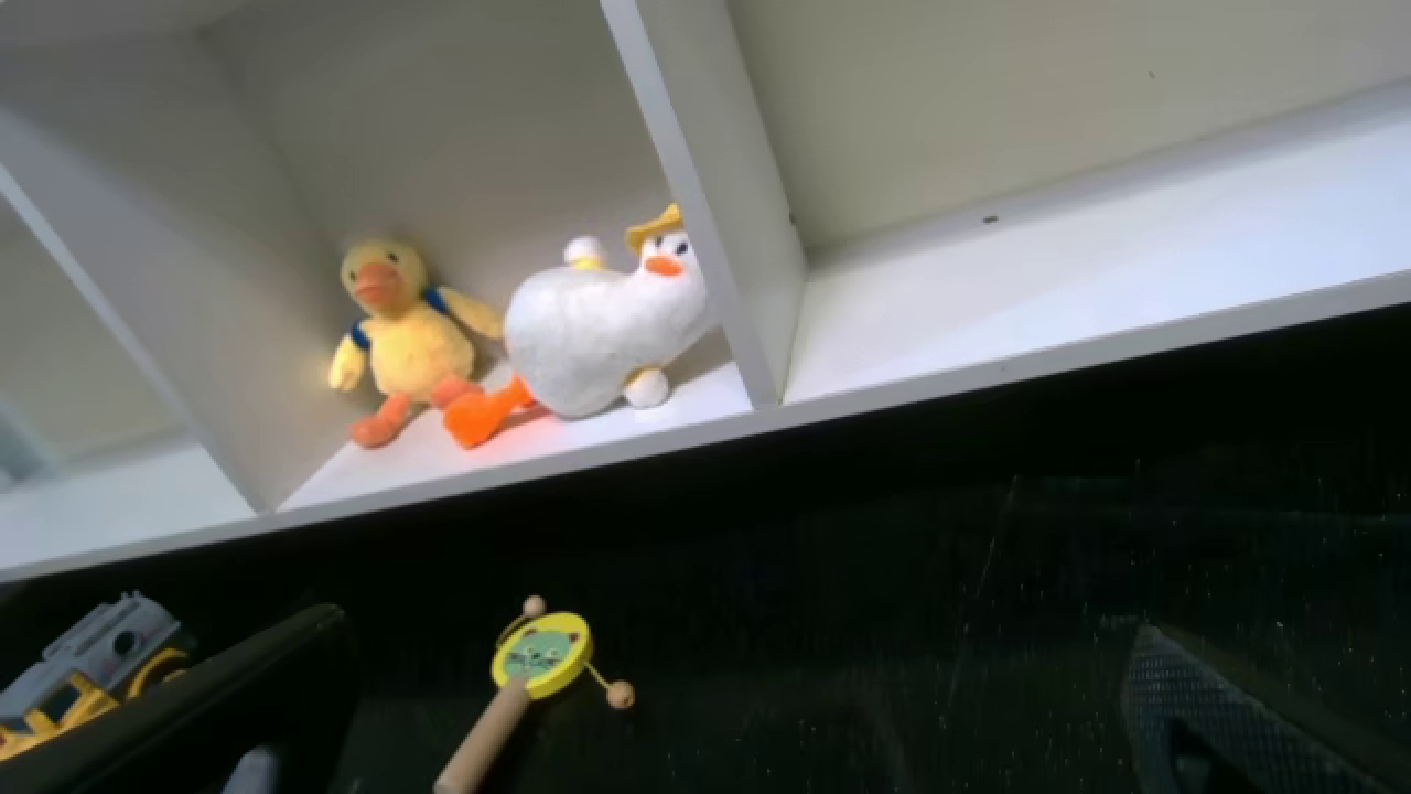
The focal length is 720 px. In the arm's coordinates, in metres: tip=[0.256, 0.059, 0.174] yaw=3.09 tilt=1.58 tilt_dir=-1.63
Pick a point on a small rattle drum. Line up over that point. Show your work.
Small rattle drum: pixel (530, 660)
Spot straight below the gripper: below the image
Error right in the image ~ -0.155 m
Error up in the image ~ 0.179 m
Image right, in the arm's axes = (cos(yaw), sin(yaw)) = (cos(3.09), sin(3.09)) = (-0.999, 0.052)
Image up, in the arm's axes = (-sin(yaw), cos(yaw)) = (-0.052, -0.999)
Move = error right * image right + error up * image up = -0.155 * (-0.999, 0.052) + 0.179 * (-0.052, -0.999) = (0.146, -0.187) m
New position = tip + move = (0.256, 0.059) + (0.146, -0.187) = (0.402, -0.128) m
Length of the move = sqrt(0.146**2 + (-0.187)**2) = 0.237 m
Lined up already (within 0.02 m)? 0.237 >= 0.02, so no
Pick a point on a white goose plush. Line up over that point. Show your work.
White goose plush: pixel (596, 331)
Spot straight below the gripper: below the image
Error right in the image ~ -0.072 m
Error up in the image ~ 0.247 m
Image right, in the arm's axes = (cos(yaw), sin(yaw)) = (cos(3.09), sin(3.09)) = (-0.999, 0.052)
Image up, in the arm's axes = (-sin(yaw), cos(yaw)) = (-0.052, -0.999)
Move = error right * image right + error up * image up = -0.072 * (-0.999, 0.052) + 0.247 * (-0.052, -0.999) = (0.059, -0.250) m
New position = tip + move = (0.256, 0.059) + (0.059, -0.250) = (0.315, -0.191) m
Length of the move = sqrt(0.059**2 + (-0.250)**2) = 0.257 m
Lined up already (within 0.02 m)? 0.257 >= 0.02, so no
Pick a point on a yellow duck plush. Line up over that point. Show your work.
Yellow duck plush: pixel (406, 334)
Spot straight below the gripper: below the image
Error right in the image ~ -0.218 m
Error up in the image ~ 0.351 m
Image right, in the arm's axes = (cos(yaw), sin(yaw)) = (cos(3.09), sin(3.09)) = (-0.999, 0.052)
Image up, in the arm's axes = (-sin(yaw), cos(yaw)) = (-0.052, -0.999)
Move = error right * image right + error up * image up = -0.218 * (-0.999, 0.052) + 0.351 * (-0.052, -0.999) = (0.200, -0.362) m
New position = tip + move = (0.256, 0.059) + (0.200, -0.362) = (0.456, -0.303) m
Length of the move = sqrt(0.200**2 + (-0.362)**2) = 0.414 m
Lined up already (within 0.02 m)? 0.414 >= 0.02, so no
